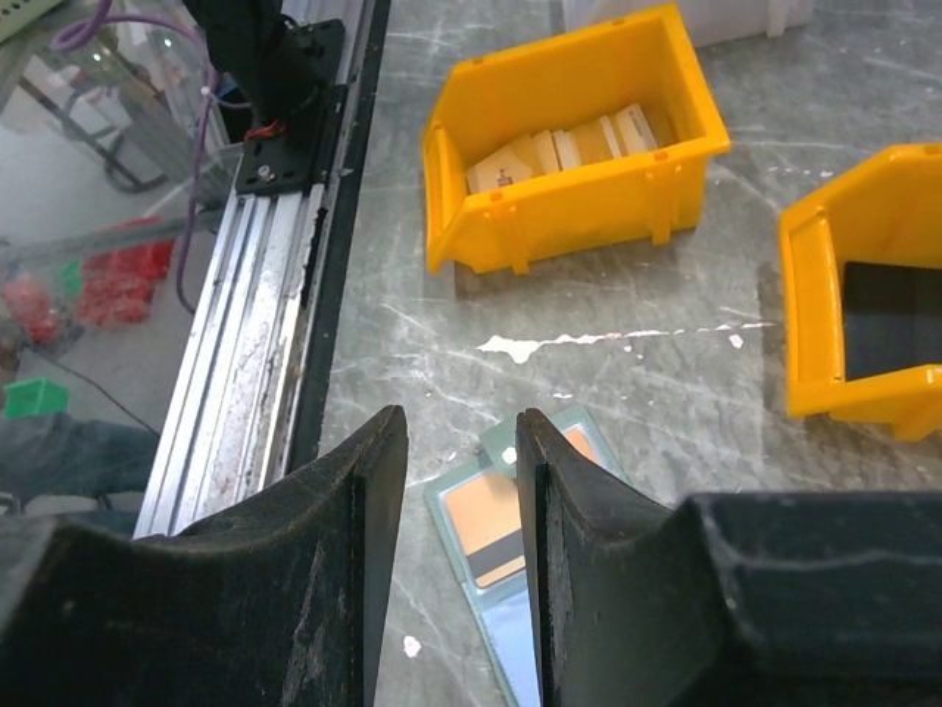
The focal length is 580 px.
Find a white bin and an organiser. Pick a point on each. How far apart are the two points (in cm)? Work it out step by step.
White bin: pixel (770, 22), depth ≈ 40.8 cm
Organiser: pixel (554, 84), depth ≈ 37.6 cm
Offset across the image ≈ 16.9 cm
Depth offset = 40.8 - 37.6 = 3.2 cm
Straight-line distance = √(offset across the image² + depth offset²) = √(16.9² + 3.2²) = 17.2 cm
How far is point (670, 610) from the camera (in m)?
0.044
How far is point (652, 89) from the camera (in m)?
0.381
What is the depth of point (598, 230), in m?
0.352
